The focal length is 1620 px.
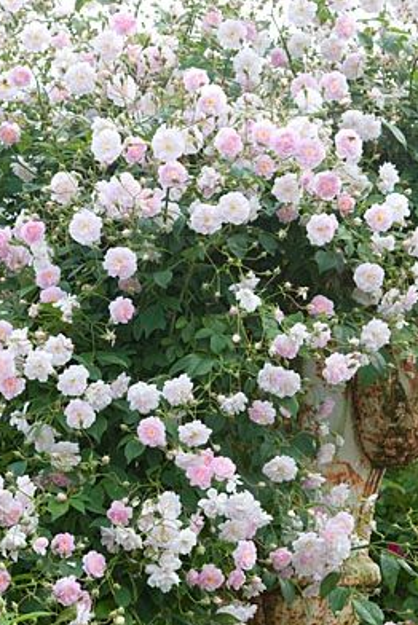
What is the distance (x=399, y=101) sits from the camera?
9.71 ft

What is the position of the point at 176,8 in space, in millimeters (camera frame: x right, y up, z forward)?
(-61, 569, 3072)

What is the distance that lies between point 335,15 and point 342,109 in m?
0.19

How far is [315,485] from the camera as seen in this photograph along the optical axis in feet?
8.91

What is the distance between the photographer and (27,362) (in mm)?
2574

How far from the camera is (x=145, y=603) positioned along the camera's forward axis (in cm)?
258

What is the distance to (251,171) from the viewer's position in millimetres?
2735

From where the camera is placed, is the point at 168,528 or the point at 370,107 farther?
the point at 370,107

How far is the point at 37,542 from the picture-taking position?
2.43m

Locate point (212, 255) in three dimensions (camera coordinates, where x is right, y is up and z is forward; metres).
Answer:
(0.01, 0.10, 2.76)

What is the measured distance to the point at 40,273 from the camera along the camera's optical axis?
2.66 metres

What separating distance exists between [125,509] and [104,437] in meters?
0.20

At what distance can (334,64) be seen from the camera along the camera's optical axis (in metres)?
2.98

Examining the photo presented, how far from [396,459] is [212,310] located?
0.47m

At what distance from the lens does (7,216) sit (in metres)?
2.96

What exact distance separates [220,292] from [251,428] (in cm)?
23

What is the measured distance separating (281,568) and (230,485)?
0.70ft

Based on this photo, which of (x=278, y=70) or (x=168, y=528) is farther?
(x=278, y=70)

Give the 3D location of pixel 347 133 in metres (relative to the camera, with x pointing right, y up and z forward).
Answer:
(0.23, 0.30, 2.73)

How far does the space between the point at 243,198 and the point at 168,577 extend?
2.04ft
